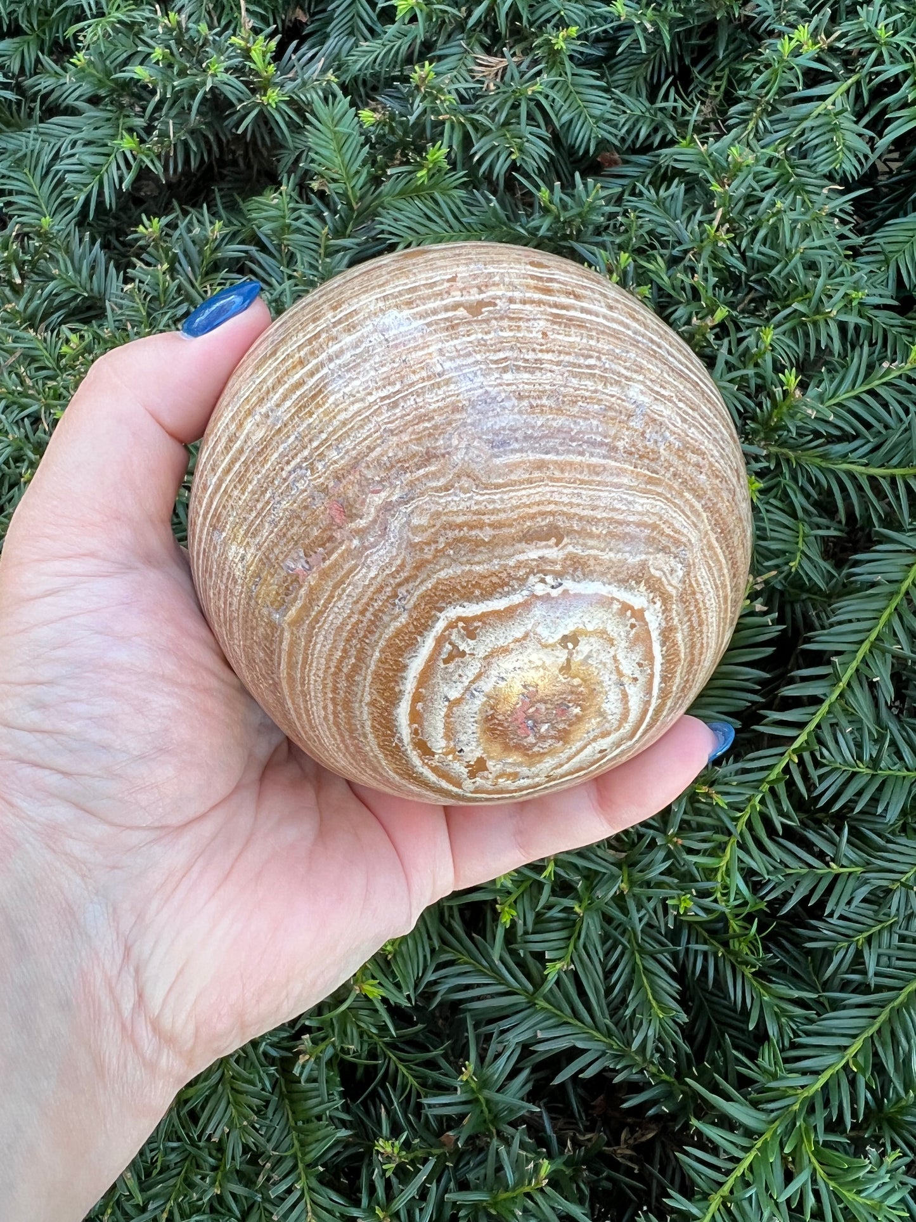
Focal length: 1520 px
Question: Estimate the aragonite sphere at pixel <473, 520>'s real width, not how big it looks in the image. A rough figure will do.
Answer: 10 centimeters

